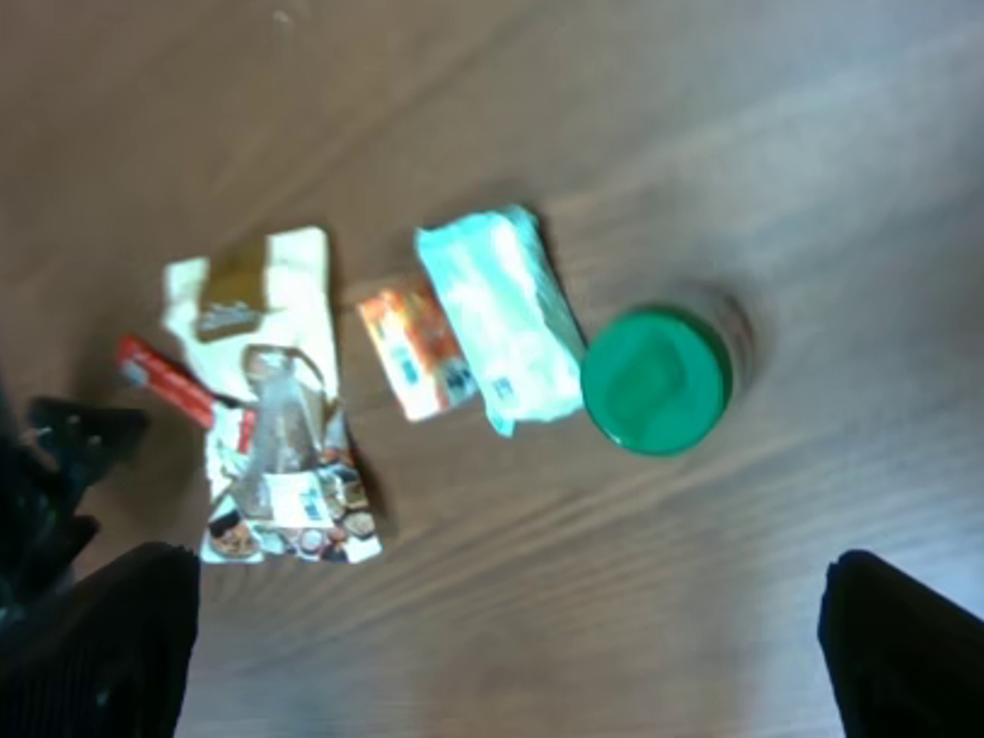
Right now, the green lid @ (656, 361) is 26 cm from the gripper tips.
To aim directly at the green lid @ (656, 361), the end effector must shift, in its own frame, down.
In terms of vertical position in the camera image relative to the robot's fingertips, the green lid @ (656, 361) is further up.
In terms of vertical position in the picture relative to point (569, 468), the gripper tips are further down.
